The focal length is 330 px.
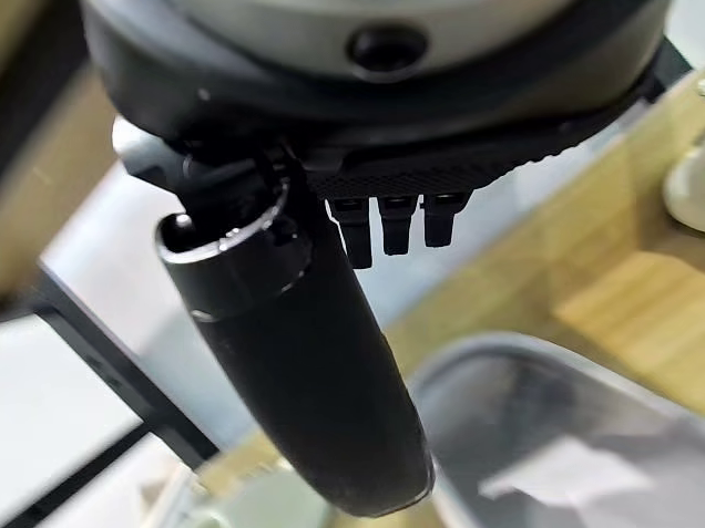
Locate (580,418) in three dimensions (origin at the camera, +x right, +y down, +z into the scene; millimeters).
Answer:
(121, 83, 174)

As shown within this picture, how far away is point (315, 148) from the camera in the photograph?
5.7cm

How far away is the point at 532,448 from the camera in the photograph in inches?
7.29

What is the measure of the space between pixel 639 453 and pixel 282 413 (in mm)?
169

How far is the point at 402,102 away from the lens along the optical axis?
0.048 m

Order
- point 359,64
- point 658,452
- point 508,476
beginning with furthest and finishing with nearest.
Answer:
1. point 508,476
2. point 658,452
3. point 359,64

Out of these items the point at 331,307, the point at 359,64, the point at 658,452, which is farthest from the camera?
the point at 658,452

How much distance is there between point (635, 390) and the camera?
0.162 m

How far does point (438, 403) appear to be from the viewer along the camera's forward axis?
21.8 cm

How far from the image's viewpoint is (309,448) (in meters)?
0.077

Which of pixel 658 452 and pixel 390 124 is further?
pixel 658 452

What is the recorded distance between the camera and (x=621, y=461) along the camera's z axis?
0.148 meters

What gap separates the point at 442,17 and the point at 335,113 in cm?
1.7

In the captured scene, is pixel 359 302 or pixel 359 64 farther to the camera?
pixel 359 302

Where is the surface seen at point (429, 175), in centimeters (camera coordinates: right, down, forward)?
(1.5, -1.8, 6.6)

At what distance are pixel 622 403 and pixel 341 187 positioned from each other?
0.590ft

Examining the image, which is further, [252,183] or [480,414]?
[480,414]

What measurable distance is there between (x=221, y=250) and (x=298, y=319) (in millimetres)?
19

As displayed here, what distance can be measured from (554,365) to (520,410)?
3.4cm

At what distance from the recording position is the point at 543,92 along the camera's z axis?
47 mm

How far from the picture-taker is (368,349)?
0.245ft

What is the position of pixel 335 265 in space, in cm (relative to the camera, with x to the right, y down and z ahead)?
(-0.3, 0.0, 6.7)
